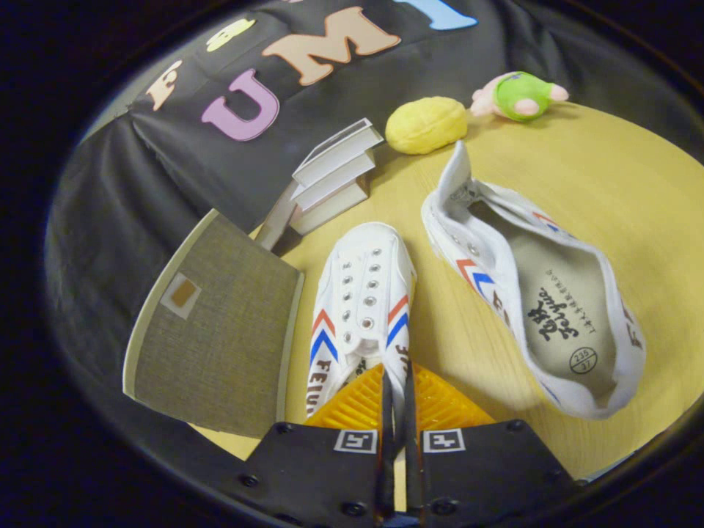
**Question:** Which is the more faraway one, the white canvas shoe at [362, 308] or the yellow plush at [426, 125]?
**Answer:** Farther: the yellow plush

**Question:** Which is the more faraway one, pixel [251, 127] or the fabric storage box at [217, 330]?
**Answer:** Farther: pixel [251, 127]

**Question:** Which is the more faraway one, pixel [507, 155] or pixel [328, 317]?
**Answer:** Farther: pixel [507, 155]

